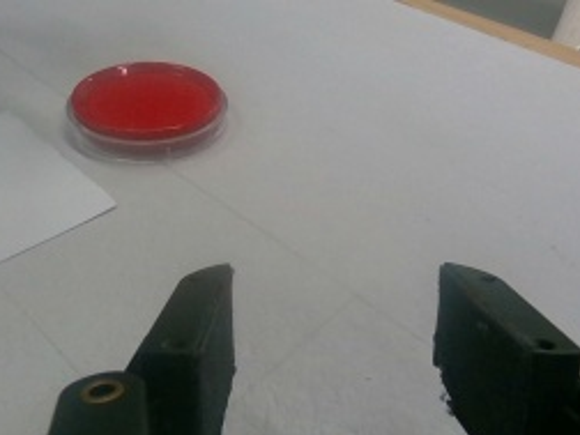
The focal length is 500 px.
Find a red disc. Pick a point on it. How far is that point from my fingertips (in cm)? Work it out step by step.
Where the fingertips would meet: at (331, 304), depth ≈ 11.2 cm
Red disc: at (148, 100), depth ≈ 25.6 cm
Forward = object depth - fingertip depth = 25.6 - 11.2 = 14.4 cm
Right of the fingertips ≈ -8.2 cm
Down from the fingertips ≈ -9.7 cm
Total distance = sqrt(forward^2 + right^2 + down^2) = sqrt(14.4^2 + (-8.2)^2 + (-9.7)^2) = 19.2 cm
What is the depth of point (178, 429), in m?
0.074
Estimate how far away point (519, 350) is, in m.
0.071
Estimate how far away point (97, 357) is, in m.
0.163
